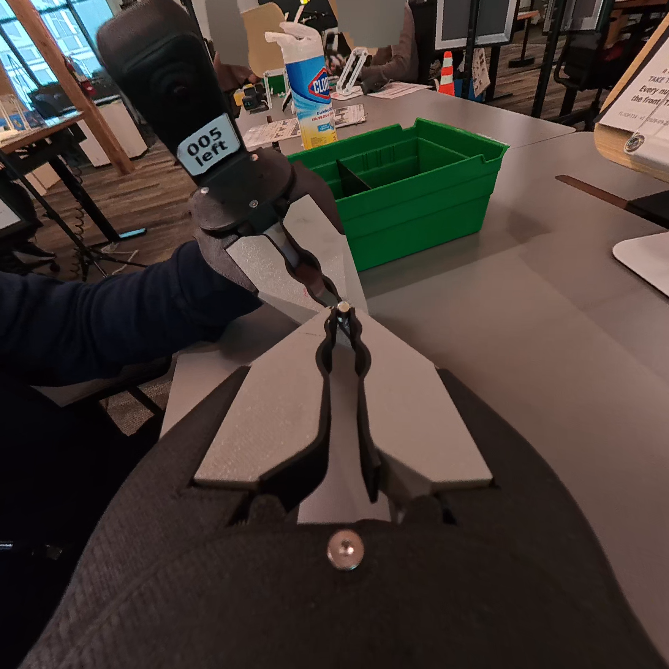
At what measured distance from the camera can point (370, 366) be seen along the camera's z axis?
97 millimetres

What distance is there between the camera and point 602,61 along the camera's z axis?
1933 mm

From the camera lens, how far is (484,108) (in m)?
0.819

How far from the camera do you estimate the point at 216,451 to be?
7.0cm

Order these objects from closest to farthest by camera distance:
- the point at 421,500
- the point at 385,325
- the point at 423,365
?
the point at 421,500, the point at 423,365, the point at 385,325

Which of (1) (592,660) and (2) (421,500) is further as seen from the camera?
(2) (421,500)

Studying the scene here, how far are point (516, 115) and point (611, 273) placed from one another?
2.105 ft

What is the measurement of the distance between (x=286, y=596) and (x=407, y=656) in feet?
0.058

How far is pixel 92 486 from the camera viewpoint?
0.324 meters

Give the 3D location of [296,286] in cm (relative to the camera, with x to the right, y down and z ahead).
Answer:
(-2.1, -2.7, 17.2)

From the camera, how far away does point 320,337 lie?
0.364 feet

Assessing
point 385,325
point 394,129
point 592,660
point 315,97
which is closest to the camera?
point 592,660

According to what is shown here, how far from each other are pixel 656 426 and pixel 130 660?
0.979 feet

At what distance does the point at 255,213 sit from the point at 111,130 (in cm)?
618.1

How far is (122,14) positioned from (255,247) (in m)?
0.108

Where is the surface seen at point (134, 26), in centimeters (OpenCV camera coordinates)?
(-8.5, -13.2, 13.6)

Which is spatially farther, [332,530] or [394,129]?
[394,129]

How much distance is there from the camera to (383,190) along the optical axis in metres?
0.325

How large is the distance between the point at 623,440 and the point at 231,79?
11.445 feet

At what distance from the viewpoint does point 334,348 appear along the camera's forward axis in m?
0.314

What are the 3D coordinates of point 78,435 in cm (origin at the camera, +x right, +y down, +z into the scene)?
(-28.8, 11.4, 35.4)

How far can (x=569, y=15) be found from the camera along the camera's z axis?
751 millimetres

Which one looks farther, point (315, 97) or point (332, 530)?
point (315, 97)
